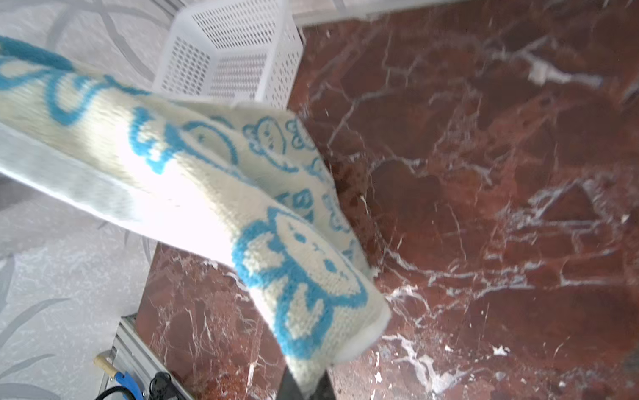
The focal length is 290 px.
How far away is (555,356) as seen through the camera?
0.292 meters

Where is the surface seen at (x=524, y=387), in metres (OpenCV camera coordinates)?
(0.208, 0.179, 0.298)

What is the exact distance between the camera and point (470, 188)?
36.0 centimetres

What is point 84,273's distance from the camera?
0.629 metres

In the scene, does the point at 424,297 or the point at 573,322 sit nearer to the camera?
the point at 573,322

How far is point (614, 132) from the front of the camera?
0.306m

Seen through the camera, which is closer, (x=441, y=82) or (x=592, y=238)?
(x=592, y=238)

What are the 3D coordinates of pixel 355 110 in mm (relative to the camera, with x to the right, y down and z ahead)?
(56, -131, 465)

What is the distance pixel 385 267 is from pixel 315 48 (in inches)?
15.24

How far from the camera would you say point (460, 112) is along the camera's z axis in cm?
38.4

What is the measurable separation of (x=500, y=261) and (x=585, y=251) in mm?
70

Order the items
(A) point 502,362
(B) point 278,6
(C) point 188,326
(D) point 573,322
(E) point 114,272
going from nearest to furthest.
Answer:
(D) point 573,322, (A) point 502,362, (B) point 278,6, (C) point 188,326, (E) point 114,272

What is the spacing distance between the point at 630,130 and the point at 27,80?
1.501ft

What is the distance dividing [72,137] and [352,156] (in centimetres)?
38.0

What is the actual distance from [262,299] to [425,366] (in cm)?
34.0

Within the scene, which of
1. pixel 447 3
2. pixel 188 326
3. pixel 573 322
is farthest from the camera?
pixel 188 326

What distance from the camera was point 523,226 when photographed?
0.326m

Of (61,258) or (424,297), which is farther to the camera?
(61,258)

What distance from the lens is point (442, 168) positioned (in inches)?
15.02

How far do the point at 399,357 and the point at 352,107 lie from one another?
0.346 m

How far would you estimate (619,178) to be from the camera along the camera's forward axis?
0.297m

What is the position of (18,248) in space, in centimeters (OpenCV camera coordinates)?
(-60.1, 9.1, 53.0)

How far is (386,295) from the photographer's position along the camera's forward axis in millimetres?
385
